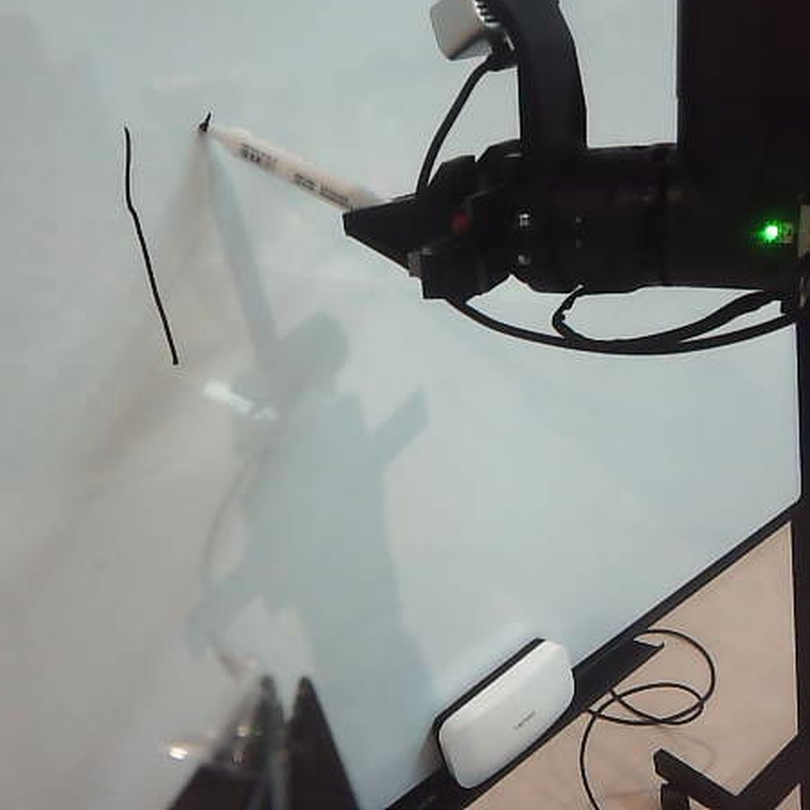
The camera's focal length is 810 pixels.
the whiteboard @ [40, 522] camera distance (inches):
17.2
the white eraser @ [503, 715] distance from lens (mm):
632
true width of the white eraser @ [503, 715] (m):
0.062
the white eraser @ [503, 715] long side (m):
0.130
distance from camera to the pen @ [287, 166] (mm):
473
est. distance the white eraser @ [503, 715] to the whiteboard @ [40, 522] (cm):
38.7
